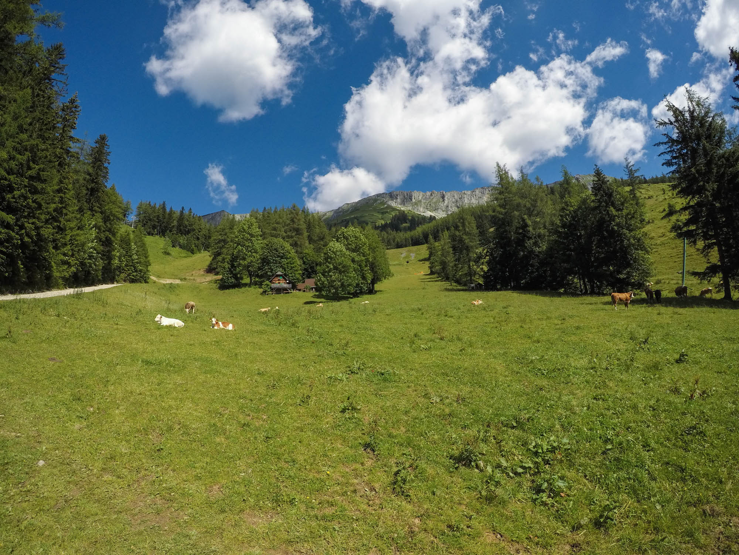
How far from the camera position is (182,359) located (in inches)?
630

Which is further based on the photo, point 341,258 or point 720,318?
point 341,258

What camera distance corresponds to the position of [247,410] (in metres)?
12.2

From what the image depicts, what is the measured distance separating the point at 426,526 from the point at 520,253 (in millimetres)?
54611

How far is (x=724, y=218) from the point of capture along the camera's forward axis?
2875 centimetres

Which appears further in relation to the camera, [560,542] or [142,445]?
[142,445]

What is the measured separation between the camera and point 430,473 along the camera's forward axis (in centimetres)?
903

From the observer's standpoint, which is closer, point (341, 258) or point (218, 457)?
point (218, 457)

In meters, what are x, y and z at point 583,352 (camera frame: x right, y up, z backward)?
(10.21, -3.59, -16.20)

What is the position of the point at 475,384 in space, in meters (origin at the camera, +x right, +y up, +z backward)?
(4.34, -4.39, -13.91)

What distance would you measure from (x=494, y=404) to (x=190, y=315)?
2477cm

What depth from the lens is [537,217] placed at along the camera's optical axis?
183 ft

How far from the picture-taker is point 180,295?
2532 inches

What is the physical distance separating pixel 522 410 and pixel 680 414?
4.41 meters

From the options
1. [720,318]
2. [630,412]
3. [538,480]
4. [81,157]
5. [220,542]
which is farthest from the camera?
[81,157]

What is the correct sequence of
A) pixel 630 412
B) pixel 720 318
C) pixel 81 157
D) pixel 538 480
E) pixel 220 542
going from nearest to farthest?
pixel 220 542 < pixel 538 480 < pixel 630 412 < pixel 720 318 < pixel 81 157

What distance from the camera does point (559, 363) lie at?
15.1 meters

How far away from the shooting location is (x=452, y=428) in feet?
36.0

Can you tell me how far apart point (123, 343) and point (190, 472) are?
11277mm

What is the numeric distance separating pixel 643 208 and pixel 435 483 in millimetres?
53294

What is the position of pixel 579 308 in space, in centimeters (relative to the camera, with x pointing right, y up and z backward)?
(1789, -263, -2894)

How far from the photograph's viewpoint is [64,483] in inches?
320

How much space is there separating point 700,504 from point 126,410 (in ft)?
51.8
